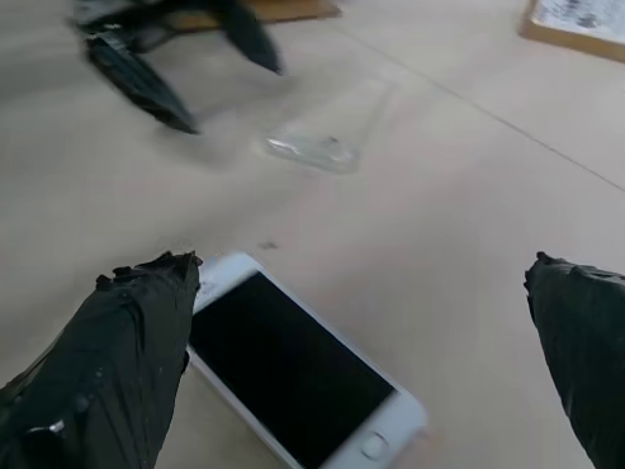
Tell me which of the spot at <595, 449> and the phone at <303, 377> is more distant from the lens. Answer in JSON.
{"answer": "phone at <303, 377>"}
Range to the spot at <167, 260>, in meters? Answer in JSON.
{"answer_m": 0.099}
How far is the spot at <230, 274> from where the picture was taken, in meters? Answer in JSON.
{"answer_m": 0.245}
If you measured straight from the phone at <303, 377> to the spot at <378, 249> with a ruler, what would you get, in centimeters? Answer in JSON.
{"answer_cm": 8.6}
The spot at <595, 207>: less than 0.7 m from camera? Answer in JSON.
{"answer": true}
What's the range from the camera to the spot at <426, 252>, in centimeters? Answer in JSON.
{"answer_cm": 26.4}
